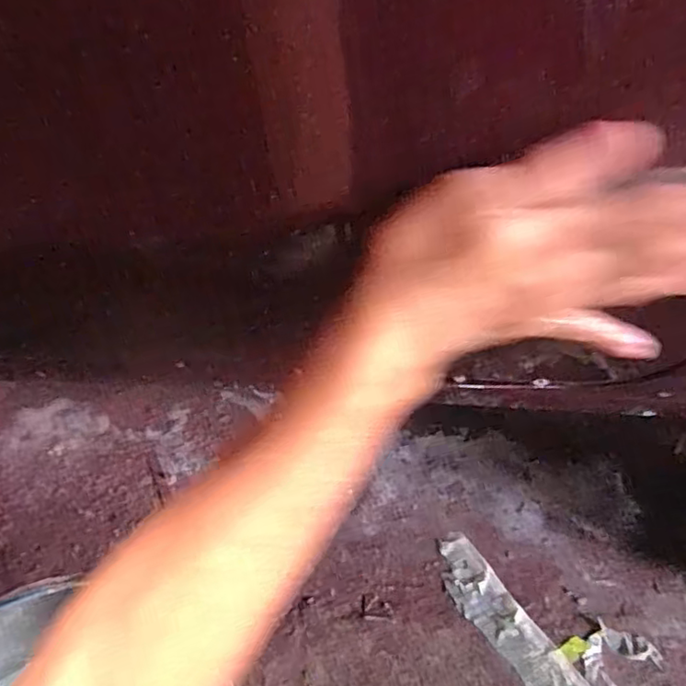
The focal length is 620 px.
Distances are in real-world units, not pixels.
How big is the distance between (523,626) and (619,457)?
0.838 feet

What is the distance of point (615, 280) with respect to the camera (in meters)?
0.312

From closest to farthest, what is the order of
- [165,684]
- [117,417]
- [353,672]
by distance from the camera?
1. [165,684]
2. [353,672]
3. [117,417]

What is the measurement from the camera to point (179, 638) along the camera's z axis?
24.2 centimetres

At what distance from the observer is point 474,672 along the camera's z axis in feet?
1.960

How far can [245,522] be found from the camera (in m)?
0.265

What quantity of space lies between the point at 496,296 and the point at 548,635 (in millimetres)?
487

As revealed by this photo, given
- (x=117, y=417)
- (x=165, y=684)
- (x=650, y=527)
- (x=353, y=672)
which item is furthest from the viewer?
(x=117, y=417)

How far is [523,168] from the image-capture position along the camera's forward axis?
0.283 metres

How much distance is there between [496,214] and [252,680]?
54.8 centimetres

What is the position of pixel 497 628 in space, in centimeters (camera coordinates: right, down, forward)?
(17.0, 31.3, 63.2)

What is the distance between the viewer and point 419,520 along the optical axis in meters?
0.744

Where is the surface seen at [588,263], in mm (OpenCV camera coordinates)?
(118, -36, 301)

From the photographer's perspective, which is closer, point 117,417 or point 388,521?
point 388,521

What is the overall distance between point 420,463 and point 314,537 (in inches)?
21.45

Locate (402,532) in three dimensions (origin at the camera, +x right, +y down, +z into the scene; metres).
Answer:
(0.074, 0.236, 0.736)

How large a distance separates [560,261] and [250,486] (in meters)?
0.178

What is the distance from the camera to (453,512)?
746 millimetres

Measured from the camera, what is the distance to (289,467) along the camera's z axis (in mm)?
276

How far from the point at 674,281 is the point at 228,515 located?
24.4 cm

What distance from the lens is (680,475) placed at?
0.715 meters

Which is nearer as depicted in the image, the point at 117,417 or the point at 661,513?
the point at 661,513

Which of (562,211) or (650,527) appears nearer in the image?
(562,211)
